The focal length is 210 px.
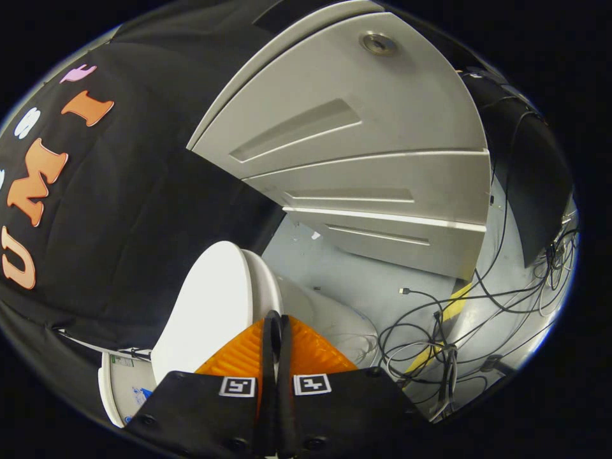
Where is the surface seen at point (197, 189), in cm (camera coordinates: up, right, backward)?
(22.2, -49.1, -85.6)

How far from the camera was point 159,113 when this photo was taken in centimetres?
60.5

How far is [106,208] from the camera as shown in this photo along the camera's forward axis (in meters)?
0.58

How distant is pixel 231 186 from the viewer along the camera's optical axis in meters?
0.96

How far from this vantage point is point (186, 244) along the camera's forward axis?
0.91m

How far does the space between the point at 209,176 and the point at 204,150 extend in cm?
61.3

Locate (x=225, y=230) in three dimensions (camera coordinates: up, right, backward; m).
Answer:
(-0.004, -0.415, -1.032)

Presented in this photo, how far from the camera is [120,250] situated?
67.1 centimetres

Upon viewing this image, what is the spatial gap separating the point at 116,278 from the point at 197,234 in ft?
1.70

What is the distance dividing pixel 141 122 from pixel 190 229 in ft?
2.14

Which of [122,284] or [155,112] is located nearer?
[155,112]

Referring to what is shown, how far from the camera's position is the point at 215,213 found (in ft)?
3.14

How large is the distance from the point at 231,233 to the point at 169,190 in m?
0.42

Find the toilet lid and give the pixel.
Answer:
(212, 306)

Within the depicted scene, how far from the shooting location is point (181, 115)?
681mm

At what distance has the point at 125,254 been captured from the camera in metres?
0.69
